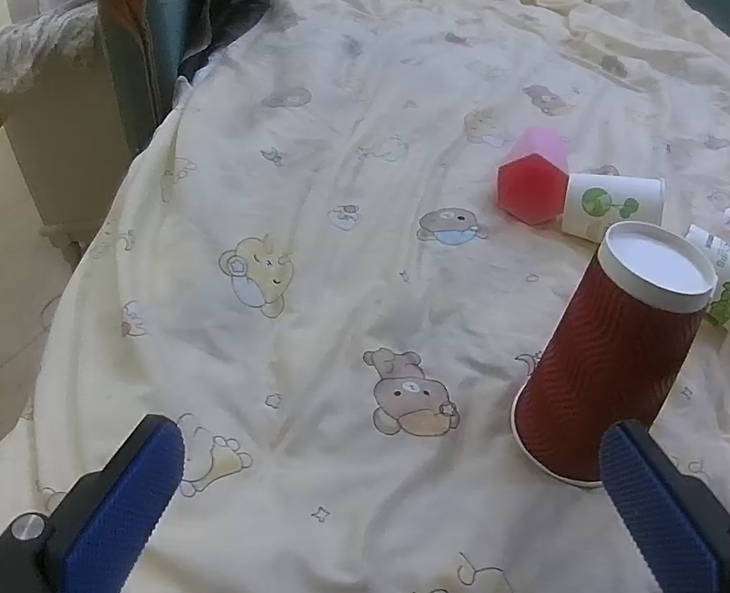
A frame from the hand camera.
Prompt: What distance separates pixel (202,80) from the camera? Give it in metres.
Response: 0.485 m or so.

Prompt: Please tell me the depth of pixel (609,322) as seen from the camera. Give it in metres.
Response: Somewhere near 0.197 m.

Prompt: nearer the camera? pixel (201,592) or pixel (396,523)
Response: The nearer one is pixel (201,592).

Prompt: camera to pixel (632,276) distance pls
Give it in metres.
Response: Around 0.182 m.

